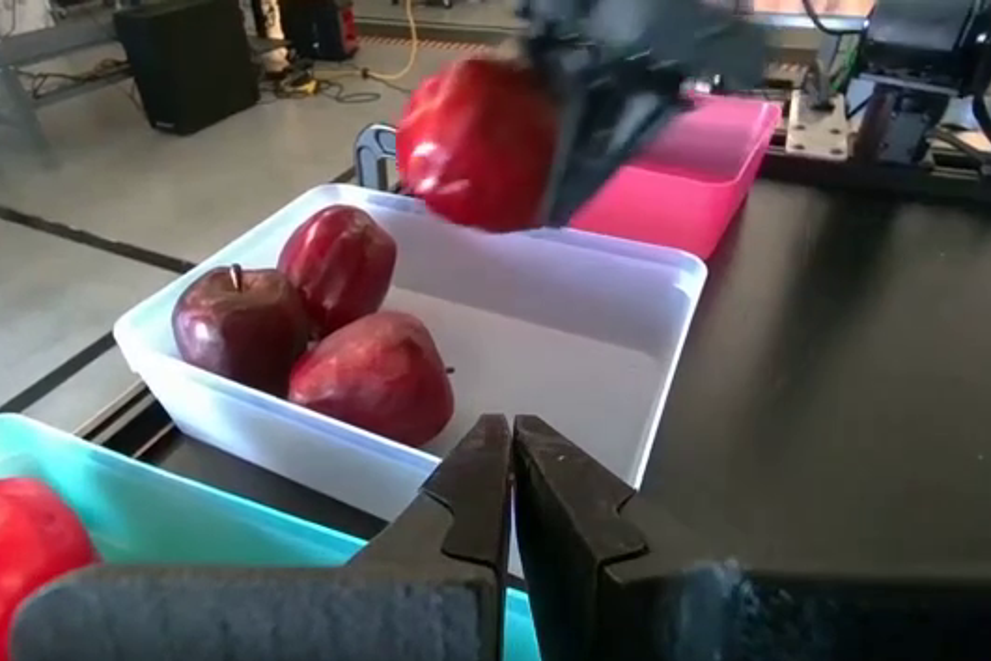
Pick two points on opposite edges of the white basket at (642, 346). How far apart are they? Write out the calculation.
True span ≈ 27.7 cm
Opposite edges: (136, 304), (661, 411)
Apparent span = √((661 - 136)² + (411 - 304)²) = 536 px
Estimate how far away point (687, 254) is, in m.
0.318
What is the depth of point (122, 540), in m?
0.268
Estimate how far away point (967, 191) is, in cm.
49.6
